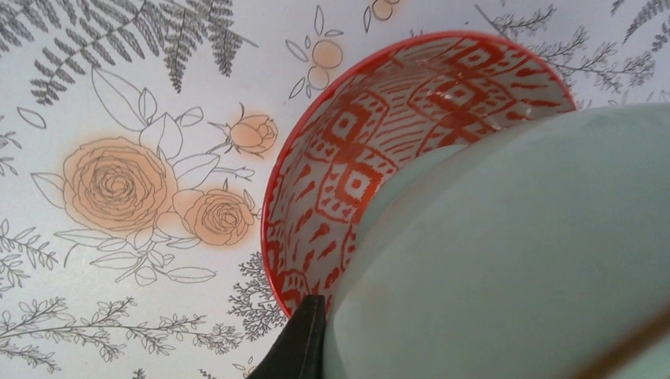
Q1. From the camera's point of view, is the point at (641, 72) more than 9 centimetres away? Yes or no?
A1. yes

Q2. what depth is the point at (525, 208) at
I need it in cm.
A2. 6.0 centimetres

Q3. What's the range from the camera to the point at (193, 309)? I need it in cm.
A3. 16.0 centimetres

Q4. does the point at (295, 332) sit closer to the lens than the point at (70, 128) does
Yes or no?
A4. yes

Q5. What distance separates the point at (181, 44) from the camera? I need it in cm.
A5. 12.4 centimetres

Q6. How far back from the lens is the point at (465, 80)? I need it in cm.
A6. 12.0 centimetres

